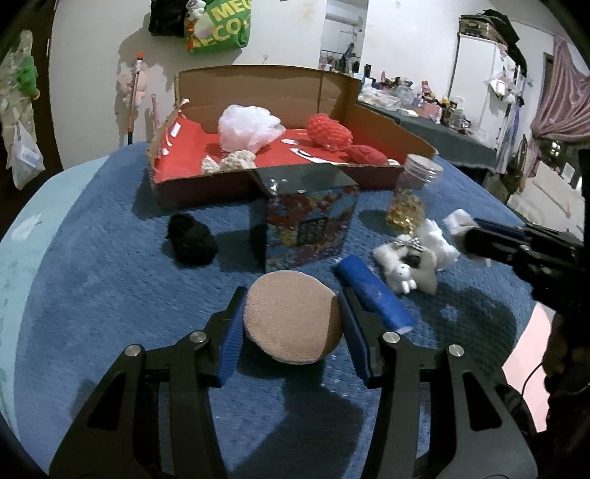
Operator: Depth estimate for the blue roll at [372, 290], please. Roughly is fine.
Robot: That's 0.14 metres.
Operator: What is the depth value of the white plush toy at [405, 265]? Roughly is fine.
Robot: The white plush toy at [405, 265] sits about 0.16 metres away.
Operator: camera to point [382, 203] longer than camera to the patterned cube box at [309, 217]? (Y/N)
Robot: Y
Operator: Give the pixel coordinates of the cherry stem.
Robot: I can't spot any cherry stem.
